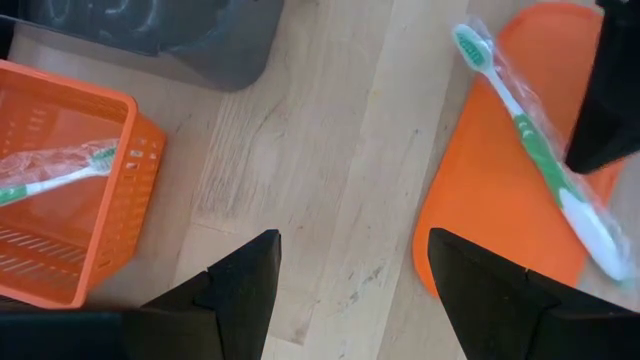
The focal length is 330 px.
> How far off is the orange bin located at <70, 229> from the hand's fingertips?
~20.8 centimeters.
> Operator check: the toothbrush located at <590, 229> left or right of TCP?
Right.
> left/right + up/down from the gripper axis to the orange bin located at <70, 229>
17.9 centimeters left, then 4.7 centimeters down.
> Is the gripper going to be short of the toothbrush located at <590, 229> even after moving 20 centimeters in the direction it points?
No.
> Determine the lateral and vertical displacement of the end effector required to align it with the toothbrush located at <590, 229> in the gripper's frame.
14.6 centimeters right, then 3.4 centimeters down.
